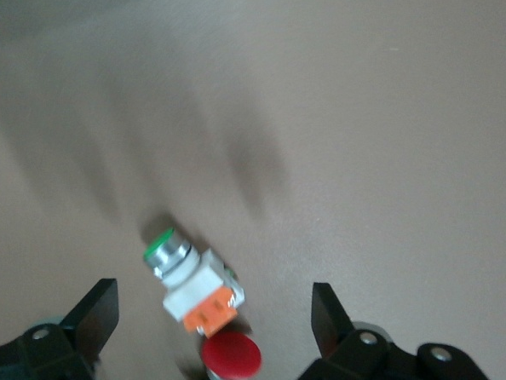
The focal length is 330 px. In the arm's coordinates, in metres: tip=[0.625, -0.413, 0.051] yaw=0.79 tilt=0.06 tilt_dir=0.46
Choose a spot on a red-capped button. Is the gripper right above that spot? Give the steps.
Red-capped button: at (231, 355)
Spot straight below the gripper: (215, 282)
Error right in the picture ≈ 0.008 m
Error up in the picture ≈ -0.052 m
Picture right, in the arm's axes = (cos(yaw), sin(yaw)) = (cos(0.79), sin(0.79)) = (0.704, 0.710)
Picture up, in the arm's axes = (-sin(yaw), cos(yaw)) = (-0.710, 0.704)
Move = error right * picture right + error up * picture up = 0.008 * (0.704, 0.710) + (-0.052) * (-0.710, 0.704) = (0.043, -0.031) m
New position = tip + move = (0.625, -0.413) + (0.043, -0.031) = (0.668, -0.444) m
Length of the move = sqrt(0.043^2 + (-0.031)^2) = 0.053 m
Lined up (within 0.02 m)? 0.053 >= 0.02, so no
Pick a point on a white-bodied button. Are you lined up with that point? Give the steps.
White-bodied button: at (192, 280)
Spot straight below the gripper: (215, 282)
Error right in the picture ≈ -0.014 m
Error up in the picture ≈ 0.001 m
Picture right, in the arm's axes = (cos(yaw), sin(yaw)) = (cos(0.79), sin(0.79)) = (0.704, 0.710)
Picture up, in the arm's axes = (-sin(yaw), cos(yaw)) = (-0.710, 0.704)
Move = error right * picture right + error up * picture up = -0.014 * (0.704, 0.710) + 0.001 * (-0.710, 0.704) = (-0.011, -0.009) m
New position = tip + move = (0.625, -0.413) + (-0.011, -0.009) = (0.614, -0.422) m
Length of the move = sqrt((-0.011)^2 + (-0.009)^2) = 0.014 m
Lined up (within 0.02 m)? 0.014 < 0.02, so yes
